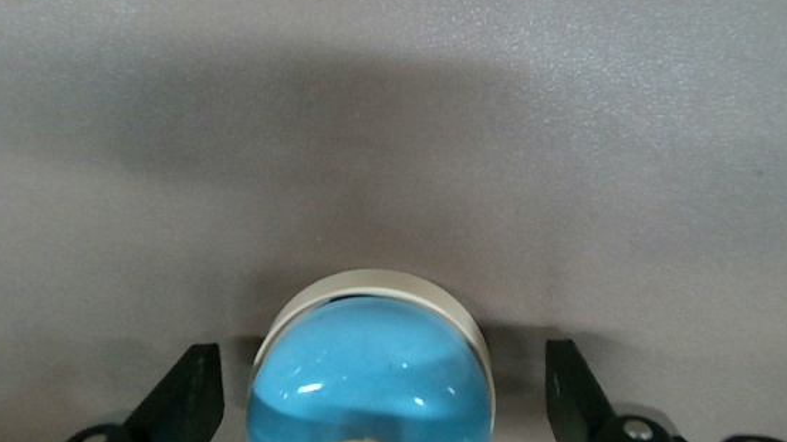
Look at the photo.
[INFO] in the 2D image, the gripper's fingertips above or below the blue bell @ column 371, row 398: above
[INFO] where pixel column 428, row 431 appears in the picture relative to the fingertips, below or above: below
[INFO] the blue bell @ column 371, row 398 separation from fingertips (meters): 0.046
